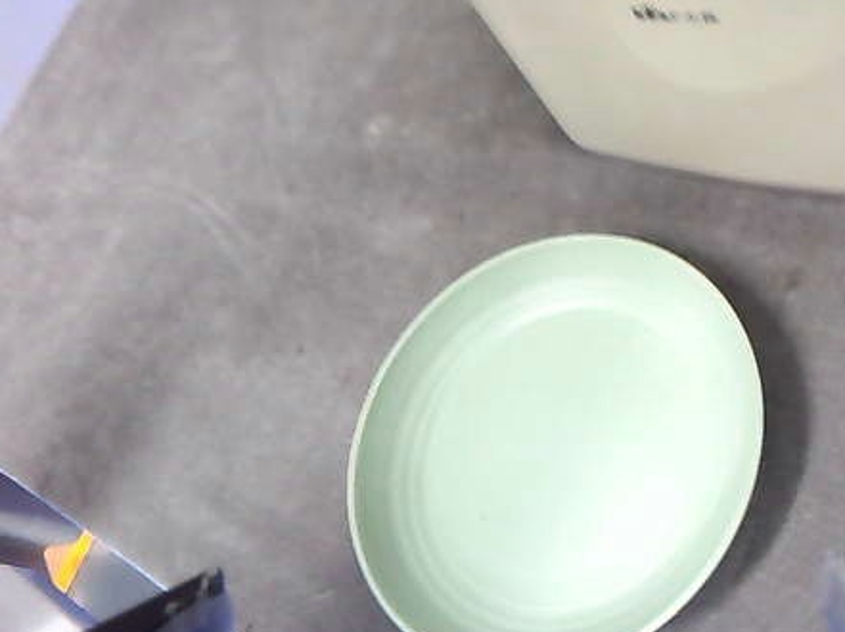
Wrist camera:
Compared to the toaster at pixel 809,67, is the plate at pixel 558,454 more to the left or to the right in this photo?
Answer: left
From what you can see on screen, is the toaster at pixel 809,67 up or down from the plate at pixel 558,454?
Answer: up
In the direction the gripper is pointing, would moving 0.15 m take the fingertips beyond the plate at pixel 558,454? Reply YES or NO.
Answer: NO
